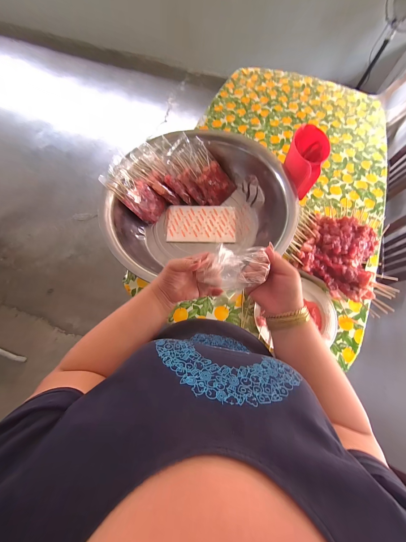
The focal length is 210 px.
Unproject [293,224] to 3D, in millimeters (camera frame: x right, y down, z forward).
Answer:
(263, -133, 595)

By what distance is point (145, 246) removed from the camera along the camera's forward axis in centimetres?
73.3

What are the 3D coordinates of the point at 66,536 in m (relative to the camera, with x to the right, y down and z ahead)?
(-0.078, 0.152, 0.118)

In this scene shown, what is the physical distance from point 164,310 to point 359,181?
3.151ft

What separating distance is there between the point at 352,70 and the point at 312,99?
1360 millimetres

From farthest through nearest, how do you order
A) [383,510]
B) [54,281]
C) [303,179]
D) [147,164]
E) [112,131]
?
1. [112,131]
2. [54,281]
3. [147,164]
4. [303,179]
5. [383,510]

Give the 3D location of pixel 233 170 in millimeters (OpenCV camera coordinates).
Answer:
(123, -397, 816)

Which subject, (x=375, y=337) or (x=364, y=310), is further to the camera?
(x=375, y=337)

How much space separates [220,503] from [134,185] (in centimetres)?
74.8

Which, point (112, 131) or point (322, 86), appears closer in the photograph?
point (322, 86)

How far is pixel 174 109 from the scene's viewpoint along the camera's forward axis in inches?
76.56

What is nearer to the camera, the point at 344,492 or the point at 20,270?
the point at 344,492

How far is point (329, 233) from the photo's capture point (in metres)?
0.656

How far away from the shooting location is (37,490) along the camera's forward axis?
0.131 meters

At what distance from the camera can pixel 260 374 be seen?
0.760 feet

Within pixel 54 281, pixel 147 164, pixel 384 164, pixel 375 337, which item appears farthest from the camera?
pixel 54 281

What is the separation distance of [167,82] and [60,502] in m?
2.812

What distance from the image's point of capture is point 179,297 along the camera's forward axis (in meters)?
0.389

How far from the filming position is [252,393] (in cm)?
20.9

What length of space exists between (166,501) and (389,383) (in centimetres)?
118.8

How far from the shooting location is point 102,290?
56.02 inches

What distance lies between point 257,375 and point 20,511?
0.203 metres

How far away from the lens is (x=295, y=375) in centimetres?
24.2
